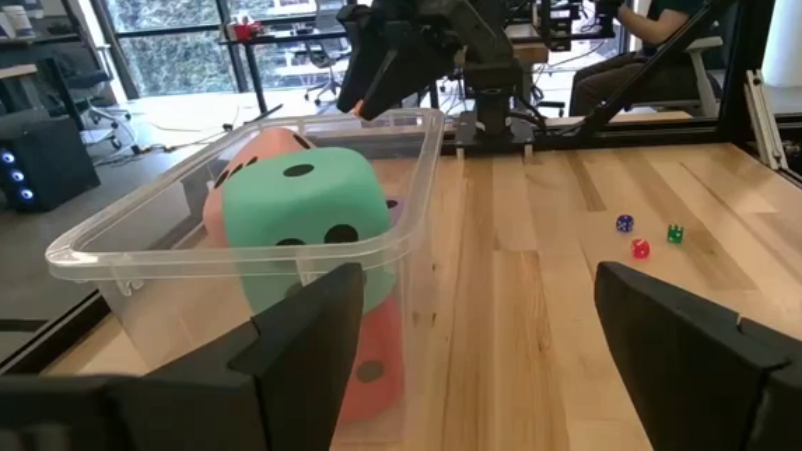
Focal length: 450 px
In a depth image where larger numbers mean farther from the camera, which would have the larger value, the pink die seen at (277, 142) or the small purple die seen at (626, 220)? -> The small purple die
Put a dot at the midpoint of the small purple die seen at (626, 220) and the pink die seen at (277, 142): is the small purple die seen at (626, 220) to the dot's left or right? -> Right
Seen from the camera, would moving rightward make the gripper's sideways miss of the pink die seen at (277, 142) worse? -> Yes
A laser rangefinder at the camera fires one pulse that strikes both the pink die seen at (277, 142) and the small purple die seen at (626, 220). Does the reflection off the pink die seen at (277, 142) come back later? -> No
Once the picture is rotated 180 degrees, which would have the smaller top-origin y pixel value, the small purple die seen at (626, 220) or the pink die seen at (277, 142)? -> The small purple die
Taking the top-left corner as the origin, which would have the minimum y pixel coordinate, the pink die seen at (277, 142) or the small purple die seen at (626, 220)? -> The pink die
